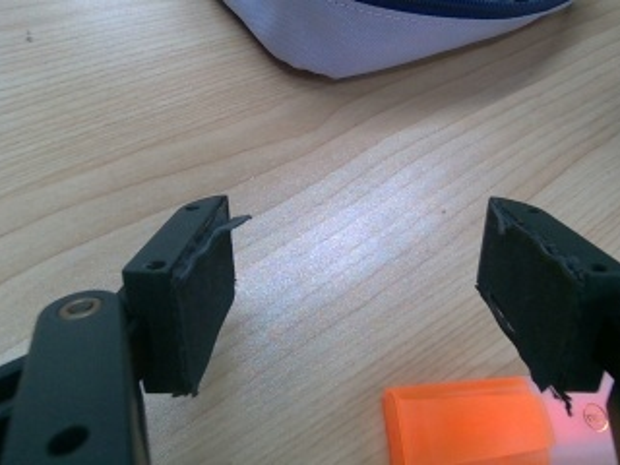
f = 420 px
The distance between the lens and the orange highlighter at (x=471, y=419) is 4 inches.
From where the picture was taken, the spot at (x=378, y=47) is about 6 inches away.
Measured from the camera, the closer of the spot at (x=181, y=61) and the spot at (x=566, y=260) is the spot at (x=566, y=260).
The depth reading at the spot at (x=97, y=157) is 6 inches.
